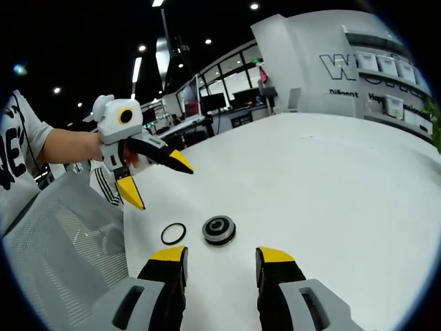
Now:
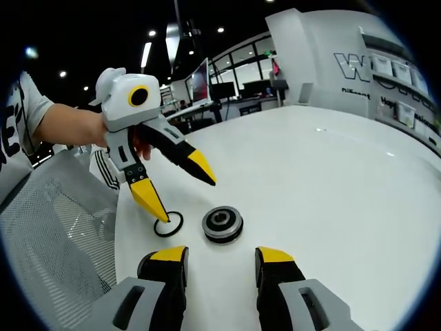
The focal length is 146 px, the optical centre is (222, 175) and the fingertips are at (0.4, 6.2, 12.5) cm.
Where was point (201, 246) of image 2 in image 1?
[201, 249]
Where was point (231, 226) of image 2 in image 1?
[226, 231]
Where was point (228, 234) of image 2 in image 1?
[223, 237]
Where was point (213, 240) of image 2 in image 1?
[212, 243]
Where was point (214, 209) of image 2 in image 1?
[212, 219]
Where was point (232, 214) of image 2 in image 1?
[226, 221]
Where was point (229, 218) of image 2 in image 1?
[223, 225]
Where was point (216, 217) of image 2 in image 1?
[213, 225]
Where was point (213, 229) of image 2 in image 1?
[211, 234]
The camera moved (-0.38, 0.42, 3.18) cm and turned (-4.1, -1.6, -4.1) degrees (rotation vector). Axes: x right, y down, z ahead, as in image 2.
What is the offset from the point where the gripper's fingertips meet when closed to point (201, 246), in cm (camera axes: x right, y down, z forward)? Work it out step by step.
Match in image 1: (201, 249)
Lens distortion: too large to triangulate
Depth ~ 14.0 cm
Right of the camera ~ -2.2 cm
Down from the camera ~ 7.5 cm
Offset = (right, down, depth) - fingertips = (-2.2, 7.5, 14.0) - (0.4, 6.2, 12.5) = (-2.6, 1.3, 1.5) cm
If I closed now, would that point be between the fingertips? maybe
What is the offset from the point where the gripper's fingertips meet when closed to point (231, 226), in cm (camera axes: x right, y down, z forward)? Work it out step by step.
Match in image 1: (226, 231)
Lens distortion: small
Without the rotation = (226, 231) rotated by (4.1, 1.6, 4.1) degrees = (226, 220)
Disparity in y = 220 - 226 = -6 px, too small to triangulate
Depth ~ 13.4 cm
Right of the camera ~ 0.9 cm
Down from the camera ~ 4.9 cm
Offset = (right, down, depth) - fingertips = (0.9, 4.9, 13.4) - (0.4, 6.2, 12.5) = (0.5, -1.3, 0.9) cm
If I closed now, would that point be between the fingertips? maybe
